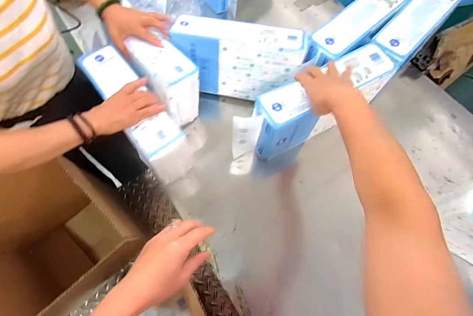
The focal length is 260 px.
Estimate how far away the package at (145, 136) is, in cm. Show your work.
Endpoints: (87, 53), (185, 176)
Real size ≈ 37.6 cm
Apparent size = sqrt((185 - 87)^2 + (176 - 53)^2) = 157 px
Depth = focal length * real size / apparent size = 260 * 37.6 / 157 = 62.3 cm
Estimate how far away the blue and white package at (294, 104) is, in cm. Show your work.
Endpoints: (259, 131), (394, 62)
Real size ≈ 35.2 cm
Apparent size = sqrt((394 - 259)^2 + (131 - 62)^2) = 152 px
Depth = focal length * real size / apparent size = 260 * 35.2 / 152 = 60.2 cm
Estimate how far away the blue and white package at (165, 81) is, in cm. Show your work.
Endpoints: (129, 38), (191, 122)
Real size ≈ 26.4 cm
Apparent size = sqrt((191 - 129)^2 + (122 - 38)^2) = 104 px
Depth = focal length * real size / apparent size = 260 * 26.4 / 104 = 66.0 cm
